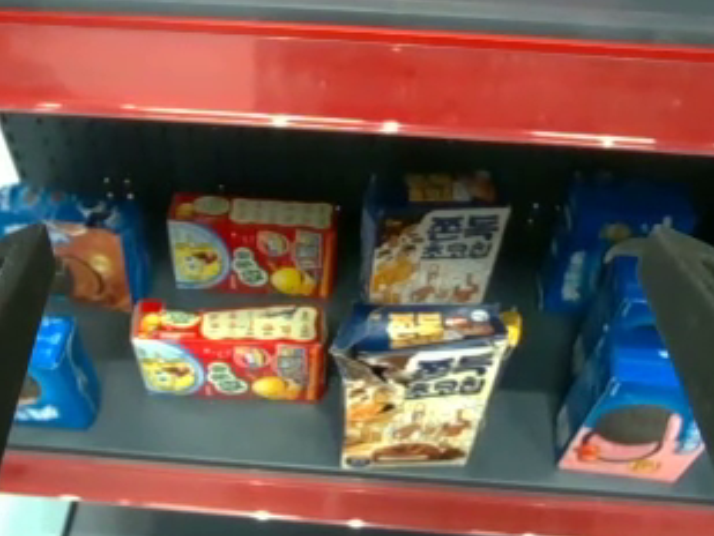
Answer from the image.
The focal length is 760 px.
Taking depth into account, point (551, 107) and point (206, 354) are 357 mm apart.
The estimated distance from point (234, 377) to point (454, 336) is 184 mm.
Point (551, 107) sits 283 mm from the camera.
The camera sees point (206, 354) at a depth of 562 mm.
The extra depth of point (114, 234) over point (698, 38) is 314 mm.
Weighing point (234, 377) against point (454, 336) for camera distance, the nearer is point (454, 336).
